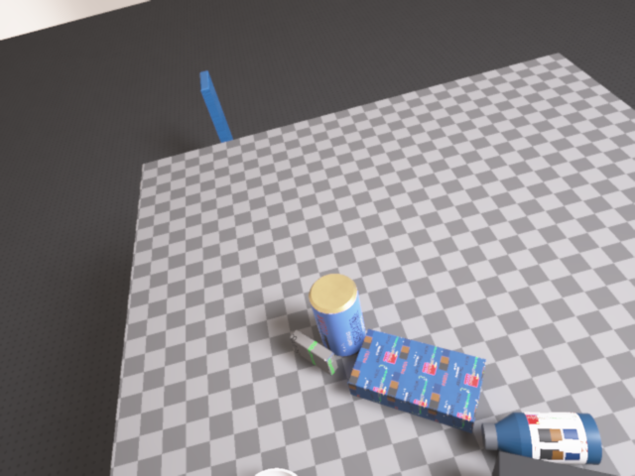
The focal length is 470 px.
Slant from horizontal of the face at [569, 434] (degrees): 13
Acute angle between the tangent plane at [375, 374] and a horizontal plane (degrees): 0
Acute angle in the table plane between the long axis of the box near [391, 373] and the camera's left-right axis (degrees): 23
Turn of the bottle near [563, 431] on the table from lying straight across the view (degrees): 5
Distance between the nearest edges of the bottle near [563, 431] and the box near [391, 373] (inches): 0.3
